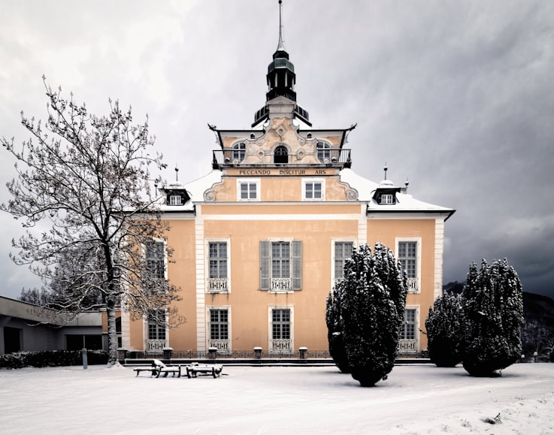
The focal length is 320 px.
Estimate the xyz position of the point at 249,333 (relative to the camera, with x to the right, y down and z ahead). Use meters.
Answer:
(-1.89, 7.88, 22.34)

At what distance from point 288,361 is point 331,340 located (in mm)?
5542

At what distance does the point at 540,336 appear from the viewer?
63134 mm

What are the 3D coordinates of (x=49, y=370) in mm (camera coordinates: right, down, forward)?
(-11287, 7579, 16404)

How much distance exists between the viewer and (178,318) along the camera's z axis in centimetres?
2162

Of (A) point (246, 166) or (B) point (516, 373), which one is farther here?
(A) point (246, 166)

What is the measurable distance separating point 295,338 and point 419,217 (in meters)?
12.2

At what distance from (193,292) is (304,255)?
8123 millimetres

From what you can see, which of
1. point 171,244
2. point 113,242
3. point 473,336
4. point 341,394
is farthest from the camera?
point 171,244

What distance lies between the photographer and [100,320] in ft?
99.6

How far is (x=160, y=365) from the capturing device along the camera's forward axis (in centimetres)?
1467

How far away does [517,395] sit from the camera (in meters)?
9.88

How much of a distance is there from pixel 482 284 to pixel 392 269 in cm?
514

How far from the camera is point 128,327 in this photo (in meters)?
22.1

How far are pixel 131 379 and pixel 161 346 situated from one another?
8874 millimetres

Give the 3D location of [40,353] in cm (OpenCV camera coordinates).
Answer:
(-1271, 725, 1766)

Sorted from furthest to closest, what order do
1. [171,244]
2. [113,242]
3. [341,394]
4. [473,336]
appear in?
1. [171,244]
2. [113,242]
3. [473,336]
4. [341,394]

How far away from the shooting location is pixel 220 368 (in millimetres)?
14465

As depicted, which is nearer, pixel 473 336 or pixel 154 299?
pixel 473 336

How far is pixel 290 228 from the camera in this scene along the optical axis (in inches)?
895

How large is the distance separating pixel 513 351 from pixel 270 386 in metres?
10.8

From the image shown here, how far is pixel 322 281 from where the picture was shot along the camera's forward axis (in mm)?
22585
